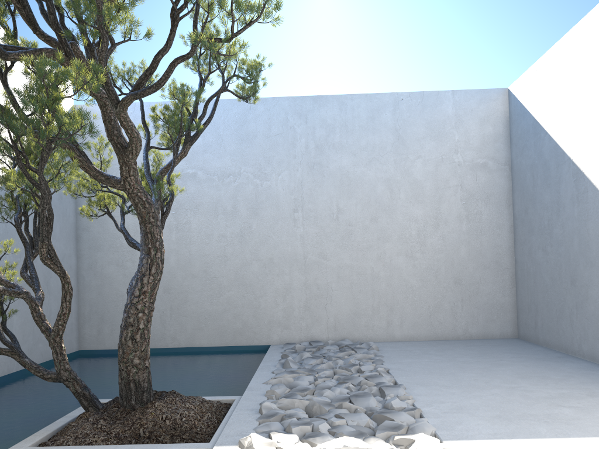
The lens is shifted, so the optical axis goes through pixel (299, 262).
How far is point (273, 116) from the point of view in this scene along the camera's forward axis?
5760 mm

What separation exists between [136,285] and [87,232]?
3412mm

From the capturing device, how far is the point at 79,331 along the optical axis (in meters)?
5.77

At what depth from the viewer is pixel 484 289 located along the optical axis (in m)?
5.67

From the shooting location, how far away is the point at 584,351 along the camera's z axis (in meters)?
4.27

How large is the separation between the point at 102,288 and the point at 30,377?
4.79ft

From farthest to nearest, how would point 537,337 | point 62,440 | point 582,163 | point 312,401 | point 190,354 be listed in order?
1. point 190,354
2. point 537,337
3. point 582,163
4. point 312,401
5. point 62,440

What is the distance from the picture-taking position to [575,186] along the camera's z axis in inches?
170

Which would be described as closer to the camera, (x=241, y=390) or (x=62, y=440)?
(x=62, y=440)

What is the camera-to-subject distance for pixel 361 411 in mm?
2889

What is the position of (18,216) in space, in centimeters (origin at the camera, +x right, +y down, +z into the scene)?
(-168, -28, 309)

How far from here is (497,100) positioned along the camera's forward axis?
18.7 ft

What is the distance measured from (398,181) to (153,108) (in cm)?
316

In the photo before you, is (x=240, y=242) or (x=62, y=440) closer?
(x=62, y=440)

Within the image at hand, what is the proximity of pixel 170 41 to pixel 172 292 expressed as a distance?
3.93 metres

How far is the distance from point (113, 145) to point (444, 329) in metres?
4.14

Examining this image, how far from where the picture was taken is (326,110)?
18.9 ft

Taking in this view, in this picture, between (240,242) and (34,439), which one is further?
(240,242)

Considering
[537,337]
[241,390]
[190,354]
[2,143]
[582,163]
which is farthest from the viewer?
[190,354]

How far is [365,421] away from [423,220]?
3.48 m

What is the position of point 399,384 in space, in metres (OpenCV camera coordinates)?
(0.67, 0.82, 3.47)

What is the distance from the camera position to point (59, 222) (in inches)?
213

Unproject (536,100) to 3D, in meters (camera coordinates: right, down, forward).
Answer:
(2.30, -1.57, 5.02)
